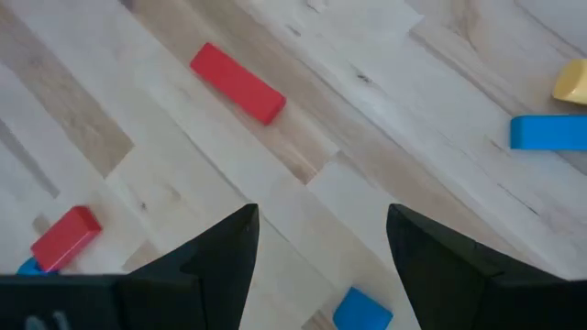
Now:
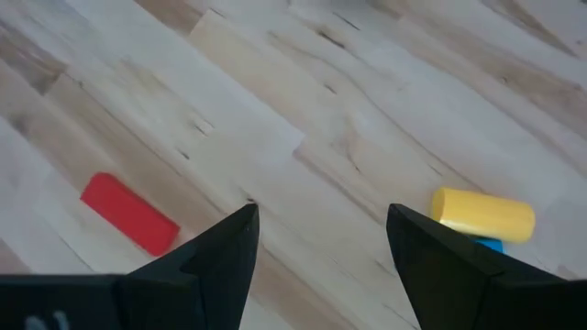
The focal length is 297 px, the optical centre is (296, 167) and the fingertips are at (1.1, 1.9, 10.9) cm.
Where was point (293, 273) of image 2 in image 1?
[401, 150]
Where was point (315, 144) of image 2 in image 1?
[431, 25]
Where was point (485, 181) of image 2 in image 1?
out of view
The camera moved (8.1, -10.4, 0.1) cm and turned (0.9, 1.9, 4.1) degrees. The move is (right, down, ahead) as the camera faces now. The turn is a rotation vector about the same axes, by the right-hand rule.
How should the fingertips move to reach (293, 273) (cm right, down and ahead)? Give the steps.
In image 1: (401, 150)
Lens distortion: small
Corrected for the turn = (401, 150) rotated by (-0.9, -1.9, -4.1) degrees = (389, 148)
Disparity in y = 148 - 273 = -125 px
Pixels from centre = 148 - 167 = -19 px
Depth = (focal length * move down - pixels from centre * move ahead) / disparity = (297 * (-10.4) - (-19) * 0.1) / (-125) = (-3088.8 - (-1.9)) / (-125) = -3086.9 / (-125) = 24.7 cm
Right of the camera = (x - centre x) * depth / focal length = (293 - 296) * 24.7 / 297 = -0.2 cm
Down from the camera = (y - centre y) * depth / focal length = (273 - 167) * 24.7 / 297 = 8.8 cm
From the fingertips = (right, down, depth) - fingertips = (-0.2, 8.8, 24.7) - (1.1, 1.9, 10.9) = (-1.3, 6.9, 13.8) cm
Would the fingertips close on that exact spot? no
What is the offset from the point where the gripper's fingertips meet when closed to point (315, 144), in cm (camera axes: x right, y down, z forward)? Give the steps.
In image 1: (431, 25)
Lens distortion: small
Corrected for the turn = (431, 25) rotated by (-0.9, -1.9, -4.1) degrees = (408, 24)
Disparity in y = 24 - 144 = -120 px
Pixels from centre = 24 - 167 = -143 px
Depth = (focal length * move down - pixels from centre * move ahead) / disparity = (297 * (-10.4) - (-143) * 0.1) / (-120) = (-3088.8 - (-14.3)) / (-120) = -3074.5 / (-120) = 25.6 cm
Right of the camera = (x - centre x) * depth / focal length = (315 - 296) * 25.6 / 297 = 1.6 cm
Down from the camera = (y - centre y) * depth / focal length = (144 - 167) * 25.6 / 297 = -2.0 cm
From the fingertips = (right, down, depth) - fingertips = (1.6, -2.0, 25.6) - (1.1, 1.9, 10.9) = (0.5, -3.9, 14.7) cm
Would the fingertips close on that exact spot? no
